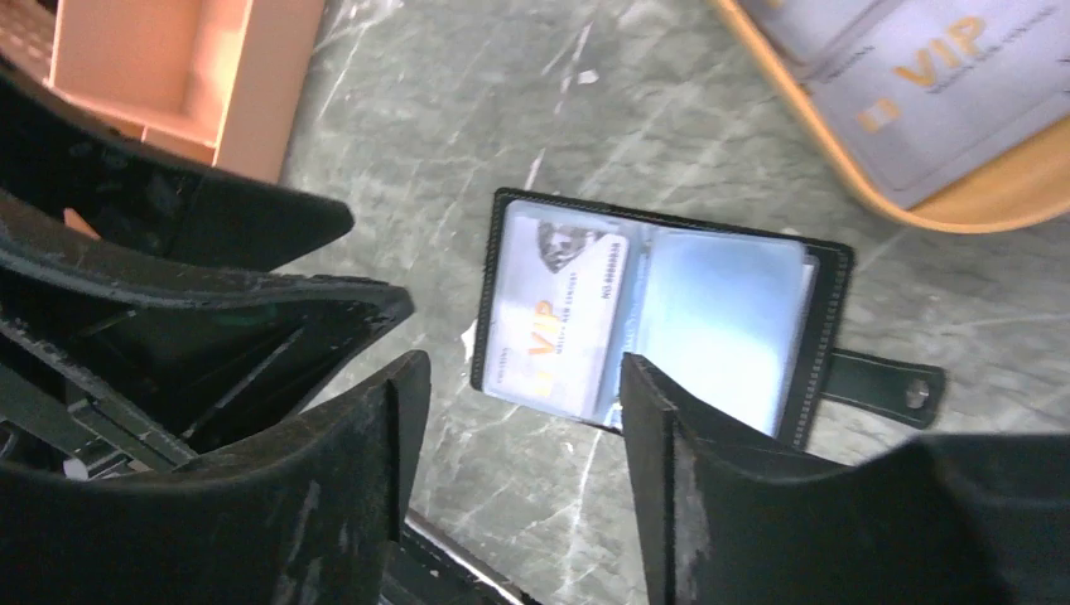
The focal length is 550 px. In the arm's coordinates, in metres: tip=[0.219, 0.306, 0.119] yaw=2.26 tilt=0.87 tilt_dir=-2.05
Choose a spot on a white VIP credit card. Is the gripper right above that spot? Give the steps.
White VIP credit card: at (563, 259)
Spot straight below the gripper: (630, 322)
Gap right in the picture: about -0.030 m
Gap up in the picture: about 0.028 m
Picture right, in the arm's axes = (cos(yaw), sin(yaw)) = (cos(2.26), sin(2.26)) = (-0.636, 0.772)
Picture up, in the arm's axes = (-sin(yaw), cos(yaw)) = (-0.772, -0.636)
Move = gap right * picture right + gap up * picture up = -0.030 * (-0.636, 0.772) + 0.028 * (-0.772, -0.636) = (-0.003, -0.041) m
Goal = tip + move = (0.219, 0.306) + (-0.003, -0.041) = (0.216, 0.265) m
Distance to move = sqrt((-0.003)^2 + (-0.041)^2) = 0.041 m
Lined up (within 0.02 m)? 0.041 >= 0.02, so no
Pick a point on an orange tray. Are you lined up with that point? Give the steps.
Orange tray: at (982, 195)
Spot straight below the gripper: (630, 322)
Gap right in the picture: about 0.123 m
Gap up in the picture: about 0.050 m
Picture right, in the arm's axes = (cos(yaw), sin(yaw)) = (cos(2.26), sin(2.26)) = (-0.636, 0.772)
Picture up, in the arm's axes = (-sin(yaw), cos(yaw)) = (-0.772, -0.636)
Move = gap right * picture right + gap up * picture up = 0.123 * (-0.636, 0.772) + 0.050 * (-0.772, -0.636) = (-0.117, 0.063) m
Goal = tip + move = (0.219, 0.306) + (-0.117, 0.063) = (0.102, 0.369) m
Distance to move = sqrt((-0.117)^2 + 0.063^2) = 0.133 m
Lined up (within 0.02 m)? 0.133 >= 0.02, so no
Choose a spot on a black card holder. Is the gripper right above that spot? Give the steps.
Black card holder: at (886, 374)
Spot straight below the gripper: (630, 322)
Gap right in the picture: about 0.099 m
Gap up in the picture: about -0.015 m
Picture right, in the arm's axes = (cos(yaw), sin(yaw)) = (cos(2.26), sin(2.26)) = (-0.636, 0.772)
Picture up, in the arm's axes = (-sin(yaw), cos(yaw)) = (-0.772, -0.636)
Move = gap right * picture right + gap up * picture up = 0.099 * (-0.636, 0.772) + (-0.015) * (-0.772, -0.636) = (-0.051, 0.086) m
Goal = tip + move = (0.219, 0.306) + (-0.051, 0.086) = (0.168, 0.392) m
Distance to move = sqrt((-0.051)^2 + 0.086^2) = 0.100 m
Lined up (within 0.02 m)? 0.100 >= 0.02, so no
